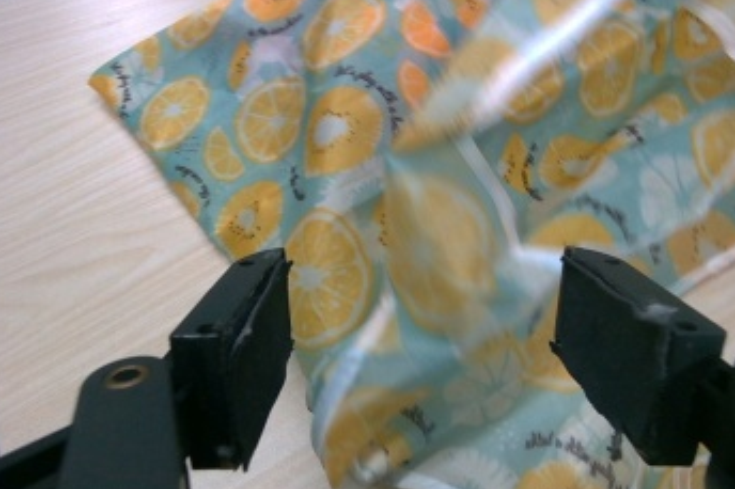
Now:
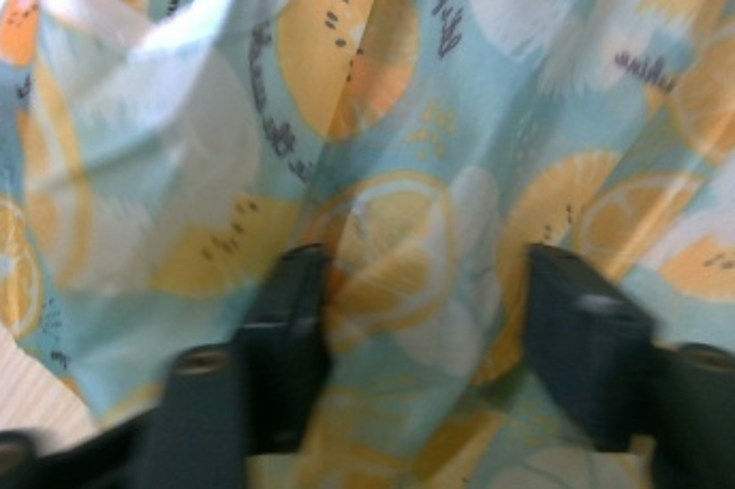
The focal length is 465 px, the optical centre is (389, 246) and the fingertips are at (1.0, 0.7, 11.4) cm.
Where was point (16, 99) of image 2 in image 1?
[244, 34]
